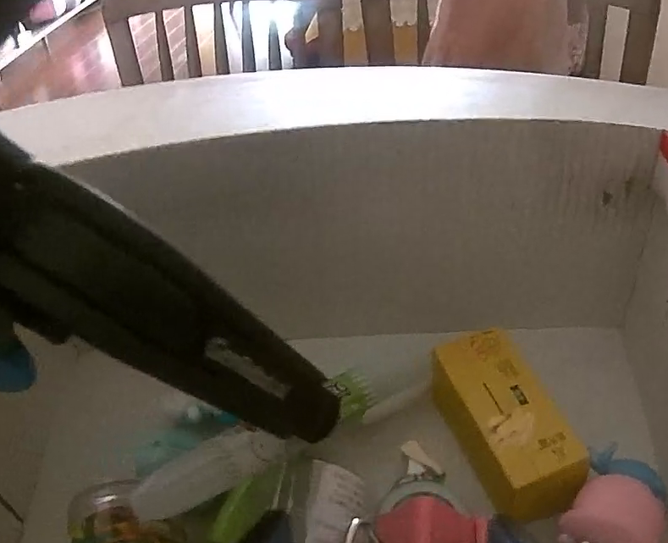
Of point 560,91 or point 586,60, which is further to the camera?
point 586,60

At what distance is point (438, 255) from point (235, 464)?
11.8cm

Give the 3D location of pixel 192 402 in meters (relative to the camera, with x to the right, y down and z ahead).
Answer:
(-0.062, 0.055, 0.266)

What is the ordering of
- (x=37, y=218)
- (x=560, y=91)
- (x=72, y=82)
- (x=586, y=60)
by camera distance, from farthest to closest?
(x=72, y=82) → (x=586, y=60) → (x=560, y=91) → (x=37, y=218)

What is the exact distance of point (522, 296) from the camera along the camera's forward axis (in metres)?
0.267

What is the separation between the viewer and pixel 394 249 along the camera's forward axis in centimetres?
25.7

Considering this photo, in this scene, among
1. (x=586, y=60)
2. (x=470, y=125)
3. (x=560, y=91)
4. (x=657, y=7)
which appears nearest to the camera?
(x=470, y=125)

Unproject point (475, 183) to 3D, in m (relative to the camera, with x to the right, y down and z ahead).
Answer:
(0.053, -0.034, 0.236)

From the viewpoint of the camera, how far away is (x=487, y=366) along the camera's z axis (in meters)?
0.226

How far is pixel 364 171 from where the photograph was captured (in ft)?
0.779

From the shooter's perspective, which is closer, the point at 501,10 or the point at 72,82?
the point at 501,10

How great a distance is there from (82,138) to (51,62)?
10.885 feet

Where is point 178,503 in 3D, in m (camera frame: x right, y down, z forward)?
(-0.051, 0.073, 0.190)

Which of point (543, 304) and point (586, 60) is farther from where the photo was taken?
point (586, 60)

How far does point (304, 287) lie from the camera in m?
0.272

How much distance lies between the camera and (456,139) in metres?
0.226

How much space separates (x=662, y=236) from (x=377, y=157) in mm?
111

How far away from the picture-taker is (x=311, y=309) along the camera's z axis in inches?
11.00

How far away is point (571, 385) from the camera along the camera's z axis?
25.0 centimetres

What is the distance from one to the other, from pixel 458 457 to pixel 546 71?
81.5 centimetres

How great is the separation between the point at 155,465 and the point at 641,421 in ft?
0.636

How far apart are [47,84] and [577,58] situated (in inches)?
114.06

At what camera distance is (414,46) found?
972 mm
